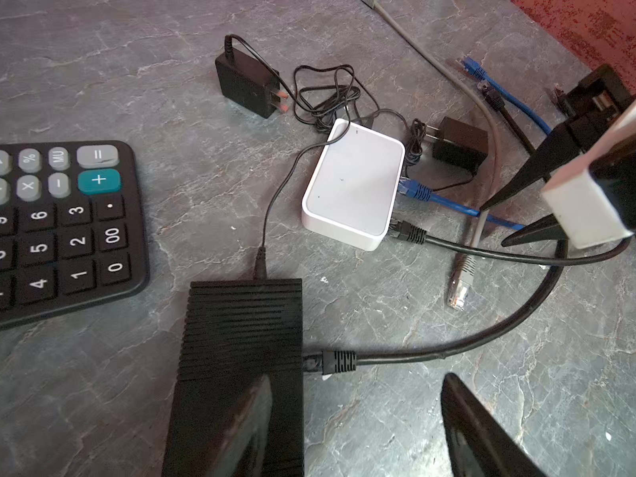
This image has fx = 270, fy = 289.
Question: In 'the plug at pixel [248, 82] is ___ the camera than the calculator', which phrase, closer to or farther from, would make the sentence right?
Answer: farther from

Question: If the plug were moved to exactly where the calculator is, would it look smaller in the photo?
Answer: no

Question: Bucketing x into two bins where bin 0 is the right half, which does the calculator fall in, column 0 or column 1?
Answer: column 1

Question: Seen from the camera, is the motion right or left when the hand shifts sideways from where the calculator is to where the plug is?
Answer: right

